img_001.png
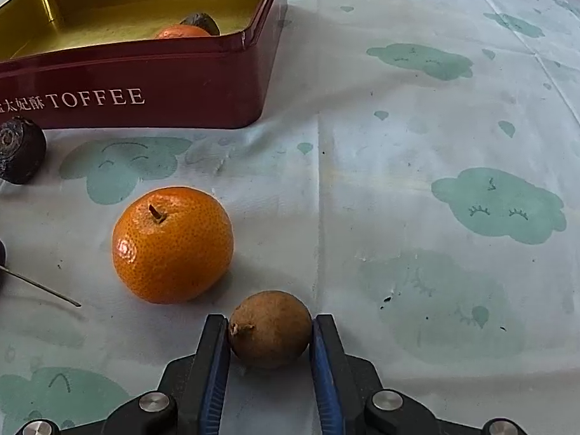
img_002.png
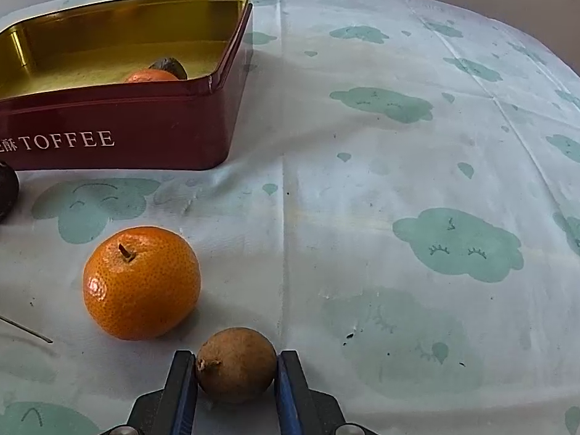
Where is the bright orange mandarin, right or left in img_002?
left

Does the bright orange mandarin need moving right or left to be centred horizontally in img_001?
right

